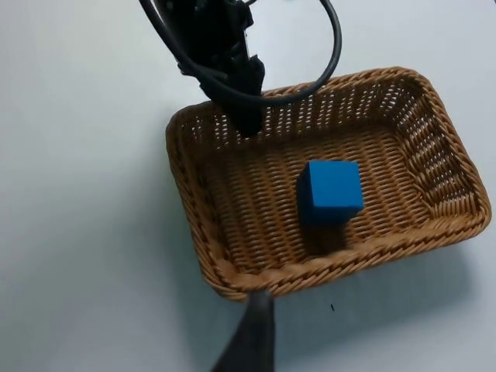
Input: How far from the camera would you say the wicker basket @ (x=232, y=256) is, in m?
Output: I'd say 0.465 m.
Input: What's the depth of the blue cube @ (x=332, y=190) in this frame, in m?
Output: I'd estimate 0.446 m.
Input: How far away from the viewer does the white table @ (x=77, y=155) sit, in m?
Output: Roughly 0.484 m from the viewpoint.
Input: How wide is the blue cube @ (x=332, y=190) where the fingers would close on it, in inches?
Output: I'd say 2.7 in.
